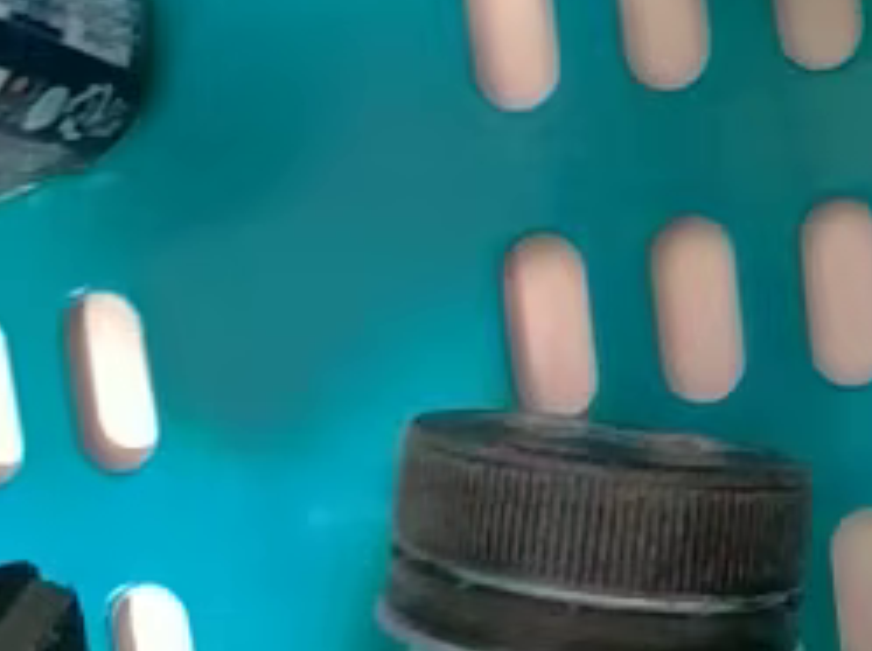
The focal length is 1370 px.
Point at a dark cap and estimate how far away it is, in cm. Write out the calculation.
Pixel: (569, 540)
Opposite edges: (397, 521), (800, 572)
Size in the image = √((800 − 397)² + (572 − 521)²) = 406 px
Real size ≈ 3.7 cm
Depth = focal length × real size ÷ size in the image = 1370 × 3.7 ÷ 406 = 12.5 cm
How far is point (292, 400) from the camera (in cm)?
17.0
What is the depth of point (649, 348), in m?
0.166
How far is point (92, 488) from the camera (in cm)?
17.4
